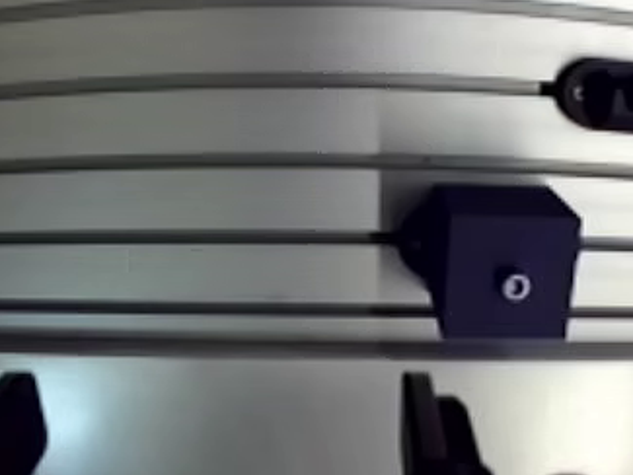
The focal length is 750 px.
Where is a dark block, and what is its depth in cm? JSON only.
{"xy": [487, 236], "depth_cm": 39.9}
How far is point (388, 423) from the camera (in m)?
0.52
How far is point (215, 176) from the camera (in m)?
0.45
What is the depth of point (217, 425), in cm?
51.5
